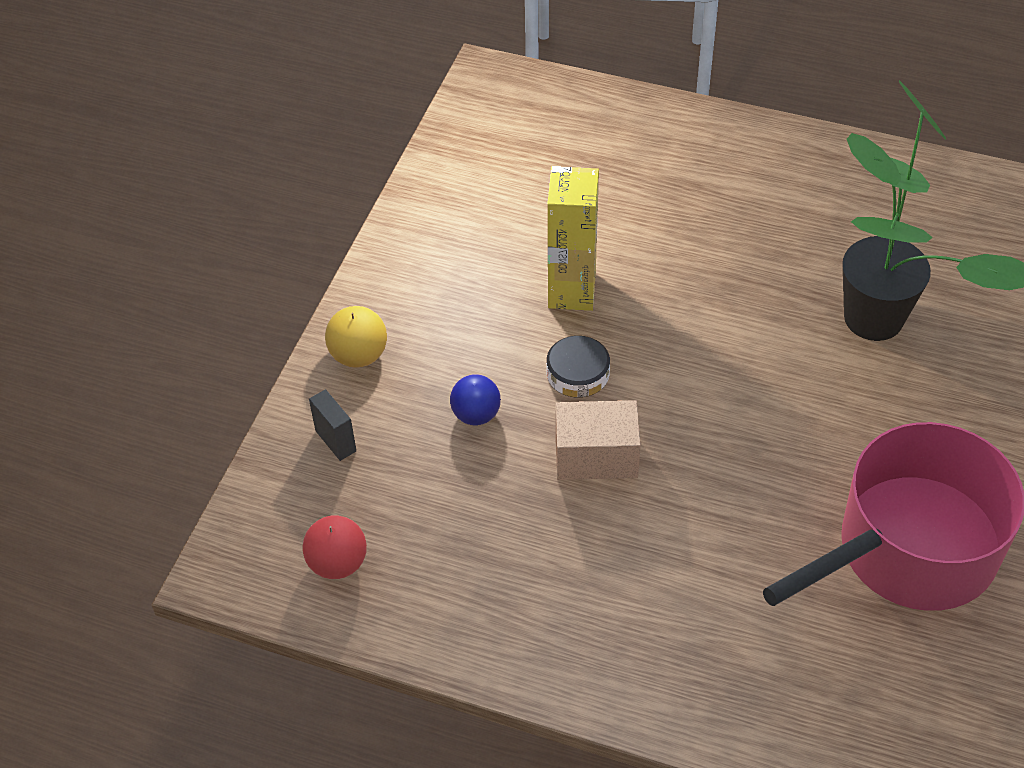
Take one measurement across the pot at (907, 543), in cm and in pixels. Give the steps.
Real span ≈ 19.6 cm
Edge pixels: (848, 501), (979, 595)
Span in pixels = √((979 − 848)² + (595 − 501)²) = 161 px
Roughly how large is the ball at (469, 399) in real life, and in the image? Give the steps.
Real span ≈ 6.5 cm
Edge pixels: (450, 399), (500, 399)
Span in pixels = 500 − 450 = 50 px
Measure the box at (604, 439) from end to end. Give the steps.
Real span ≈ 10.4 cm
Edge pixels: (556, 441), (639, 439)
Span in pixels = √((639 − 556)² + (441 − 439)²) = 83 px
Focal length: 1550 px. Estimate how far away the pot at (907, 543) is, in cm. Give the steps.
Distance from the camera = focal length × real span / span in pixels = 1550 × 19.6 / 161 = 188.7 cm
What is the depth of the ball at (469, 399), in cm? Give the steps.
Distance from the camera = focal length × real span / span in pixels = 1550 × 6.5 / 50 = 201.5 cm
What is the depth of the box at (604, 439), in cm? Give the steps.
Distance from the camera = focal length × real span / span in pixels = 1550 × 10.4 / 83 = 194.2 cm
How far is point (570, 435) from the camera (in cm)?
194.4
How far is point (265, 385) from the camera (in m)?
3.194
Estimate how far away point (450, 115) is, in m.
2.414
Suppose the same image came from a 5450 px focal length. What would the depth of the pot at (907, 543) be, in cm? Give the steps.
Distance from the camera = focal length × real span / span in pixels = 5450 × 19.6 / 161 = 663.5 cm
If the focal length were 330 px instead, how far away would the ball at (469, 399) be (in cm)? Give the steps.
Distance from the camera = focal length × real span / span in pixels = 330 × 6.5 / 50 = 42.9 cm
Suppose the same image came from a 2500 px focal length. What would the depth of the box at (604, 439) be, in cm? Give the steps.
Distance from the camera = focal length × real span / span in pixels = 2500 × 10.4 / 83 = 313.3 cm
